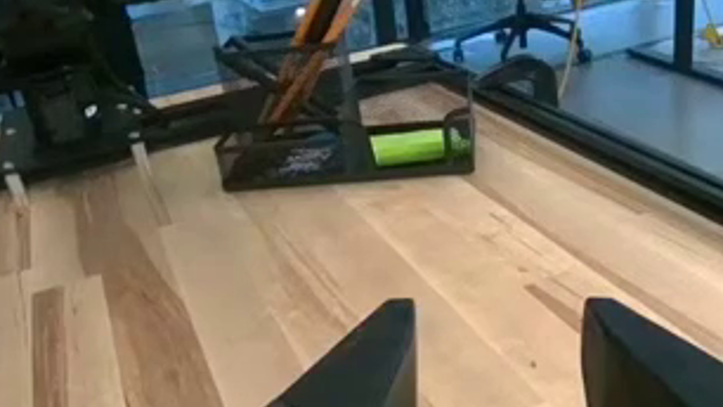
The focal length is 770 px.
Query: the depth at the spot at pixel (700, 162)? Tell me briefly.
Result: About 239 centimeters.
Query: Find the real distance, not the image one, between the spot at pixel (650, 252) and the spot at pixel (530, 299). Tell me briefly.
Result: Approximately 9 centimeters.
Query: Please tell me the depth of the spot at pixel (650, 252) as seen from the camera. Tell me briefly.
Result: It's about 45 centimeters away.
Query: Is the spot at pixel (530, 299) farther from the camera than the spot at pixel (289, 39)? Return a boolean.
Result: false
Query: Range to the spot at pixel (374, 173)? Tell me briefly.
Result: Approximately 60 centimeters.
